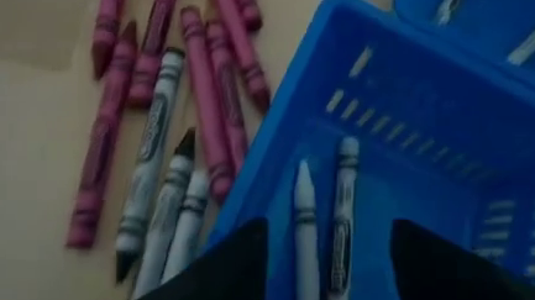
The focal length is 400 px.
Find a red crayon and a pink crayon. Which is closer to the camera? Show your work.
Red crayon: pixel (80, 237), depth ≈ 13.6 cm
Pink crayon: pixel (147, 67), depth ≈ 15.6 cm
Comparison: 13.6 < 15.6
Closer to the camera: red crayon
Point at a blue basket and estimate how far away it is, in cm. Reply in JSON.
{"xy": [487, 166], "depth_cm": 16.3}
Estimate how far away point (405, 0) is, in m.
0.13
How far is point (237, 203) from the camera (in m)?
0.10
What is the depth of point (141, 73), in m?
0.15
